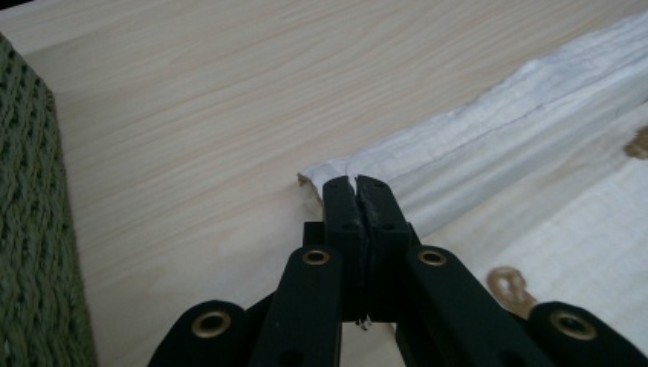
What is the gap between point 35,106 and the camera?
8.25 inches

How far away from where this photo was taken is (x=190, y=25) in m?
0.291

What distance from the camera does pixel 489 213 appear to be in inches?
6.93

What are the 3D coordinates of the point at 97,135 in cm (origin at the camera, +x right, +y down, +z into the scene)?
(-15.4, -3.3, 22.4)

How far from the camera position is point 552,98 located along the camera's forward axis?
0.189 meters

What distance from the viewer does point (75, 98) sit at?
24.6 centimetres

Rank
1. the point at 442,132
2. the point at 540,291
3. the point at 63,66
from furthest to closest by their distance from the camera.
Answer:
the point at 63,66 > the point at 442,132 > the point at 540,291

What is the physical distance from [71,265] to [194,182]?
0.237ft

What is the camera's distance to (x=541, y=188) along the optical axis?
18.2 cm

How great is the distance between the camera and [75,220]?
0.188 metres

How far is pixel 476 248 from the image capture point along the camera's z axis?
166 millimetres

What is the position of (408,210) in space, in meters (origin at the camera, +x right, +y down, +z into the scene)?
(0.040, 0.013, 0.157)

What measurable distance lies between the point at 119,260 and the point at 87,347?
1.69 inches

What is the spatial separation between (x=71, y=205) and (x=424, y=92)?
0.765 feet

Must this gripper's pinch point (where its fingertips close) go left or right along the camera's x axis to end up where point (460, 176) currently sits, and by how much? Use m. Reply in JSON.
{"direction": "right", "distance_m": 0.058}

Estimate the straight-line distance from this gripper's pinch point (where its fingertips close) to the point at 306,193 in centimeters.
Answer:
7.6

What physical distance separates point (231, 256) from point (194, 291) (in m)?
0.024

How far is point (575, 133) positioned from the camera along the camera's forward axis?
19.1cm

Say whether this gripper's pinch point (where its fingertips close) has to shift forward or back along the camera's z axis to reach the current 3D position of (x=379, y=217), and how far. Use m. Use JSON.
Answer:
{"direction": "back", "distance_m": 0.030}

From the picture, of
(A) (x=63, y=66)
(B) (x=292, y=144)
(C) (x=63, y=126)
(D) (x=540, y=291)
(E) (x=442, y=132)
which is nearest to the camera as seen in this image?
(D) (x=540, y=291)

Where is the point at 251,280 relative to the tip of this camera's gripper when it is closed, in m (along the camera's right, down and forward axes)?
(-0.045, 0.040, 0.050)

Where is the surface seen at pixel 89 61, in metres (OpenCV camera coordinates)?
(-0.193, -0.100, 0.270)

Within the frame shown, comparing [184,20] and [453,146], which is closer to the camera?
[453,146]

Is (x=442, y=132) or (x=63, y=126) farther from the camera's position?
(x=63, y=126)

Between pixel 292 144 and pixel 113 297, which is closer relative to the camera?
pixel 113 297

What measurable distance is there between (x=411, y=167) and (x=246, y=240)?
94mm

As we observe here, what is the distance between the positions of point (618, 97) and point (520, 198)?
9.4 cm
